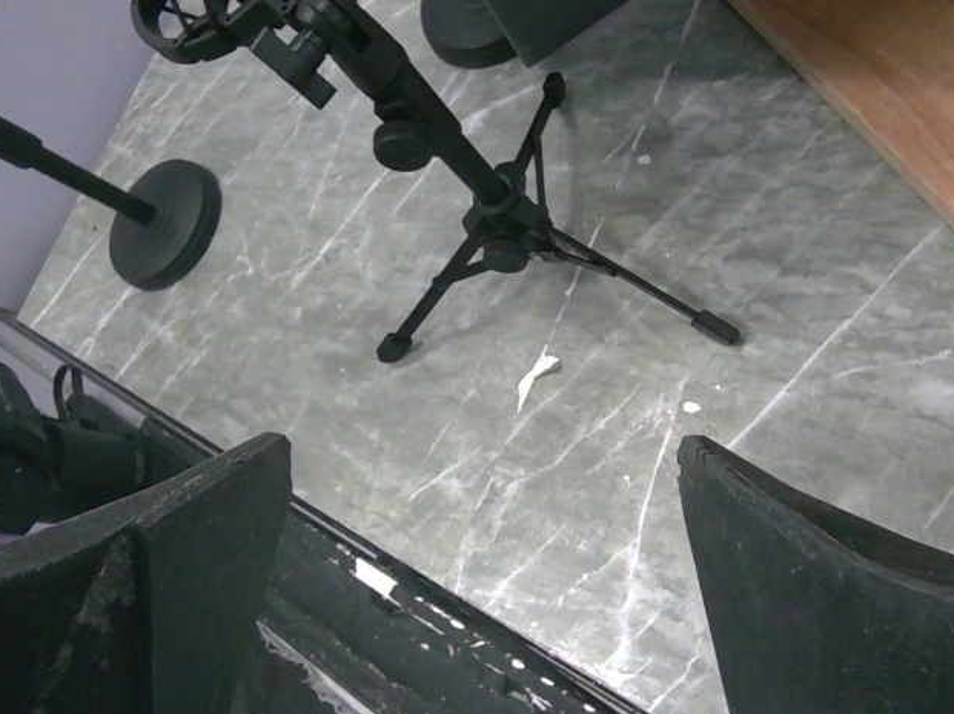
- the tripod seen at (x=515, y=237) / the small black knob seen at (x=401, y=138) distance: 0.095 m
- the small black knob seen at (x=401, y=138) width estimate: 0.020 m
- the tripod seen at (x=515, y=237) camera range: 0.319 m
